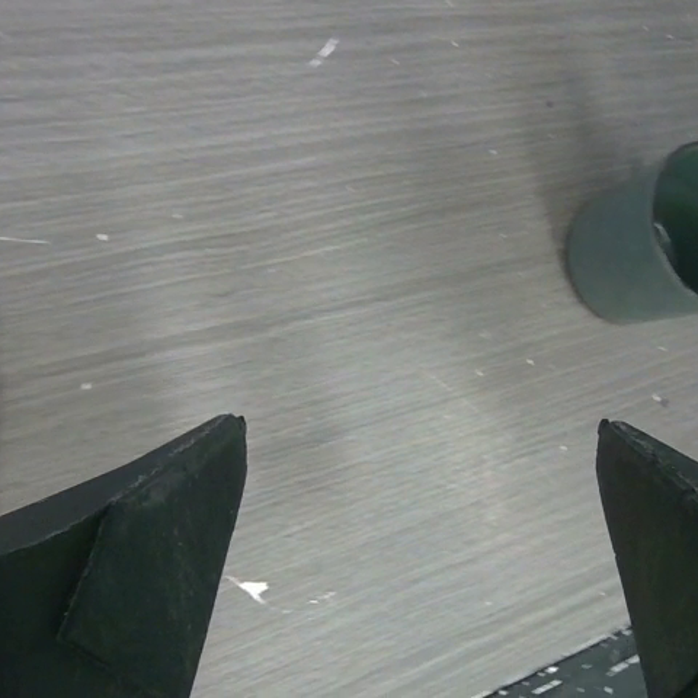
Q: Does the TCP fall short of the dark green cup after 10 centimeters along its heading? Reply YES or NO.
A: YES
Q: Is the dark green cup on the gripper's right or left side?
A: right
